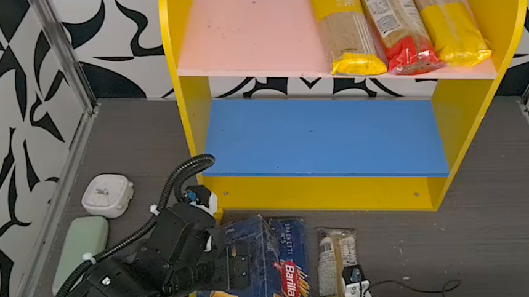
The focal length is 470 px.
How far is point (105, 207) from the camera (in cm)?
98.3
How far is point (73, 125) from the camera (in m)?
1.238
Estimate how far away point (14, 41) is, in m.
0.953
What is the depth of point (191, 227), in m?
0.545
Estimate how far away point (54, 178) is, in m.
1.119
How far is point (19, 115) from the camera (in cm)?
98.3
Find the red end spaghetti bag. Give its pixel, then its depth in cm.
(398, 22), 72.9 cm
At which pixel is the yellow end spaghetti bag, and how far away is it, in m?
(457, 34), 0.719 m
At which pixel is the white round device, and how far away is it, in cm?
(105, 195), 100.1 cm
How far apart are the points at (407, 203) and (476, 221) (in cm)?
15.5
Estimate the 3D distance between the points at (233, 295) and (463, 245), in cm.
48.7
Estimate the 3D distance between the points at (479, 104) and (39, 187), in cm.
93.4
